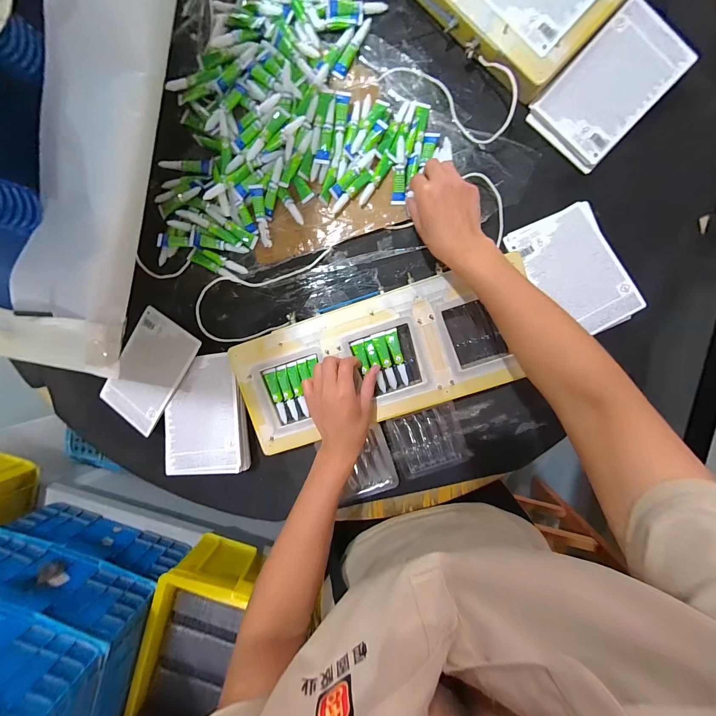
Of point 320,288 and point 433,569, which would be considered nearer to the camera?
point 433,569

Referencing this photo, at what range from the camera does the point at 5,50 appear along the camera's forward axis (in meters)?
0.285

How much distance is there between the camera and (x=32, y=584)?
565 mm

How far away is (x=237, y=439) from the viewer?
1.552 ft

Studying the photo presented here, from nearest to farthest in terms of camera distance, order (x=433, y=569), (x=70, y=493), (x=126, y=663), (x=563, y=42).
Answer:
(x=433, y=569) → (x=563, y=42) → (x=126, y=663) → (x=70, y=493)

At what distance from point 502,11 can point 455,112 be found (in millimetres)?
111

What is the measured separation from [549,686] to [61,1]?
61.4 cm

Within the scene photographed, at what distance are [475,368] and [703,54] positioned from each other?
0.478 m

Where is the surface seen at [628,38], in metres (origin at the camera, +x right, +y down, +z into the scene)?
(0.343, -0.405, 0.409)

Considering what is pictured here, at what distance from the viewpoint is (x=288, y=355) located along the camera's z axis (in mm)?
460

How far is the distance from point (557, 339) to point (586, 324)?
16.8cm

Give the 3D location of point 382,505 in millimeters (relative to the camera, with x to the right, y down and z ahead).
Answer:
(40, 240, 523)

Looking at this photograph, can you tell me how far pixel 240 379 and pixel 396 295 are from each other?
9.97 inches

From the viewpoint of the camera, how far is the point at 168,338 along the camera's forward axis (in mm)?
491

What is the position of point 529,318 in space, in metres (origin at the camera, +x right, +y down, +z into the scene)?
(0.183, -0.042, 0.345)

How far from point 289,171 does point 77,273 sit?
0.933 feet

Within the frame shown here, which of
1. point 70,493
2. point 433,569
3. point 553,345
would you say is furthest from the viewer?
point 70,493

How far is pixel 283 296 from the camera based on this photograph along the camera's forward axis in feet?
1.602

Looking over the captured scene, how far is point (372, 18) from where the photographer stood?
0.438m

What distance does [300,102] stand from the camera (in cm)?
44.0

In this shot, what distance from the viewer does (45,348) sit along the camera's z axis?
35.4 centimetres

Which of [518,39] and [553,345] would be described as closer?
[553,345]

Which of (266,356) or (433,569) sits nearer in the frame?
(433,569)
